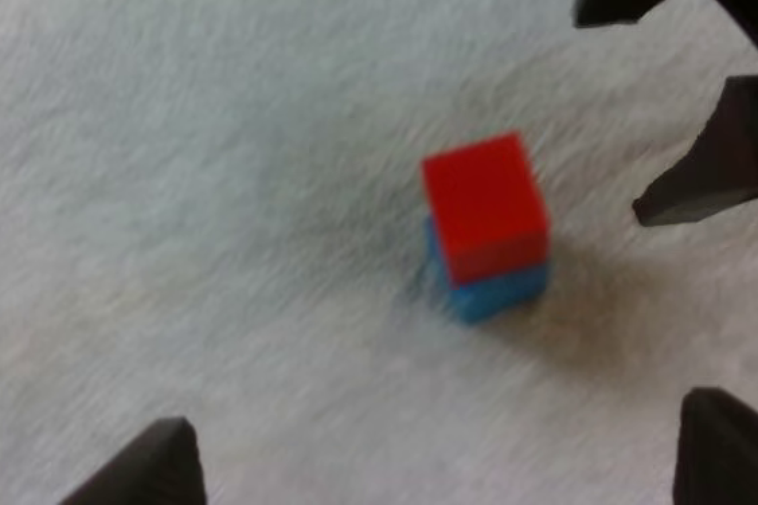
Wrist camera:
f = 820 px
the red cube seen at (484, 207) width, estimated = 0.042m
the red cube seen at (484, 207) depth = 0.313m
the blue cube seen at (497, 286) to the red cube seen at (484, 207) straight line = 0.041m
